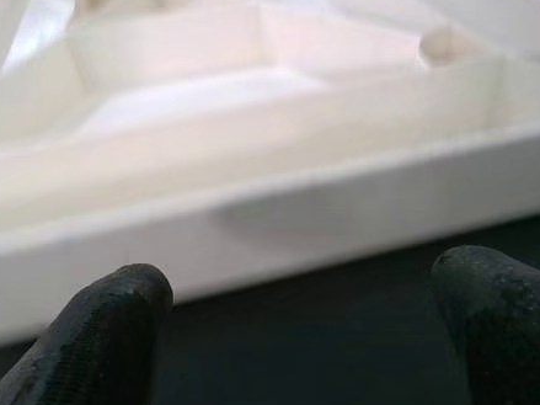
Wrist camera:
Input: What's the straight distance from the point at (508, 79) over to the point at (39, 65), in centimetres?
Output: 18.1 centimetres
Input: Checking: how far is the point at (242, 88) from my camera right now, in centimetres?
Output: 23.8 centimetres
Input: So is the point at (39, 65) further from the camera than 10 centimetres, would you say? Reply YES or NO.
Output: YES
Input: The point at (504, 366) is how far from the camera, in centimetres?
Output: 7.1 centimetres
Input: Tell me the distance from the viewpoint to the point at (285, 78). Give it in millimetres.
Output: 238 millimetres
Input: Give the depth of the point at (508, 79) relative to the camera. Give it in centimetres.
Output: 16.6 centimetres
